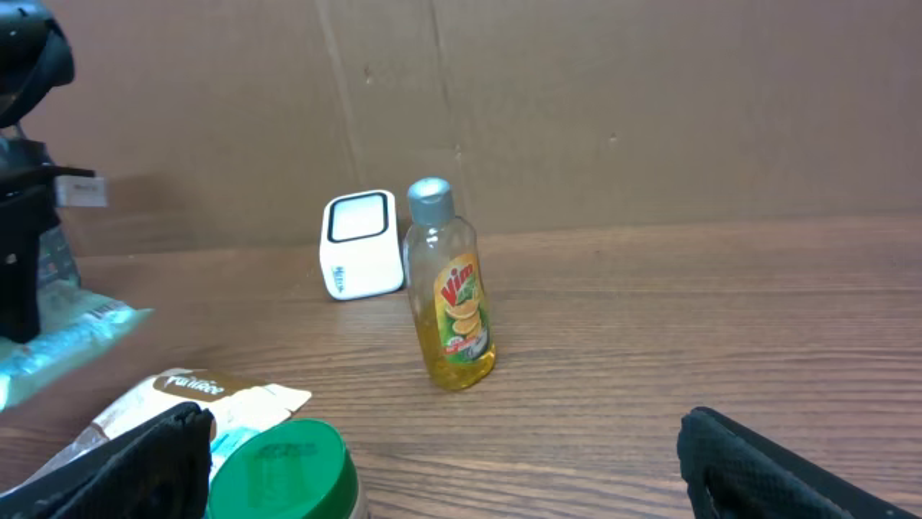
If a scanner read the photo column by column starting from the right, which would it reach first: the yellow bottle at column 450, row 307 or the teal packet at column 88, row 319?
the yellow bottle
If each half of the frame held a separate inventory, which half's inventory, right or left, would be missing the teal packet at column 88, row 319?
right
